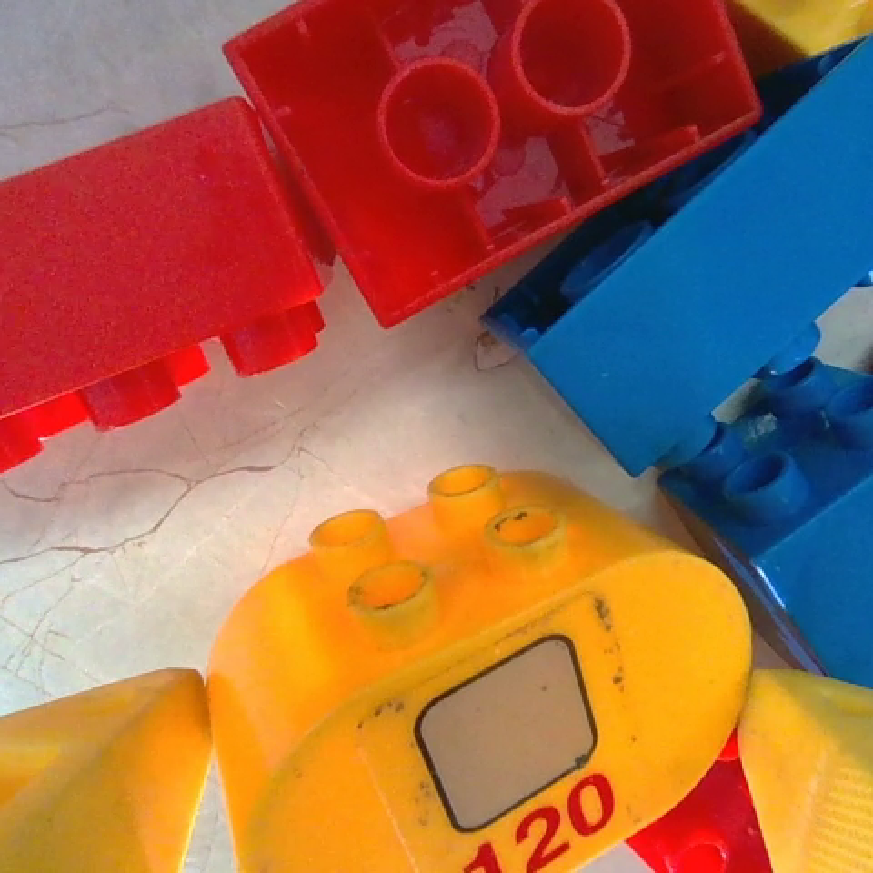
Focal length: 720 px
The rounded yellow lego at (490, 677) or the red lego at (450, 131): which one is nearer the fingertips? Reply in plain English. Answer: The rounded yellow lego is nearest.
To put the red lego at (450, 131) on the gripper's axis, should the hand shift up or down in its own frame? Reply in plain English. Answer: Move the gripper up.
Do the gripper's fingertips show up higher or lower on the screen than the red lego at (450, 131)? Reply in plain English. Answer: The gripper's fingertips are lower in the picture.
